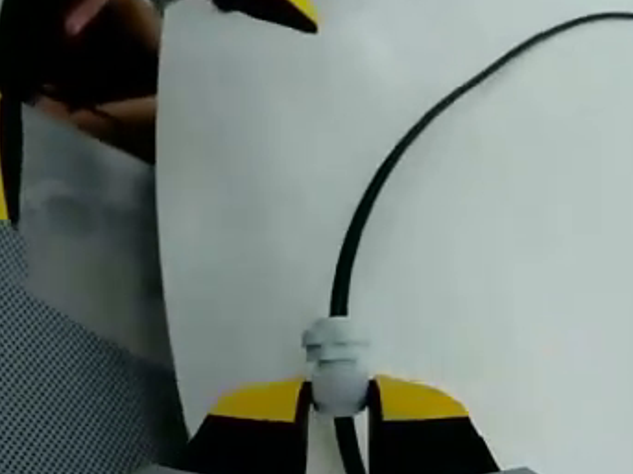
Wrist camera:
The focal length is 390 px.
1. Is it the case that pixel (168, 94) is closer to the camera than the gland near (336, 360)? Return a boolean.
false
2. depth of pixel (467, 329)
(Unit: centimeters)
19.7
3. Along the viewing direction, how far away is pixel (104, 174), in centimeters?
28.2
4. Looking at this photo, what's the depth of pixel (460, 379), in centimeters?
18.7
5. Along the viewing direction, how far away is pixel (183, 336), in centimeters?
23.4
6. Quick one: depth of pixel (202, 17), in centimeters?
39.4
7. Along the viewing direction, how far away is pixel (231, 120), in centimeters?
30.2
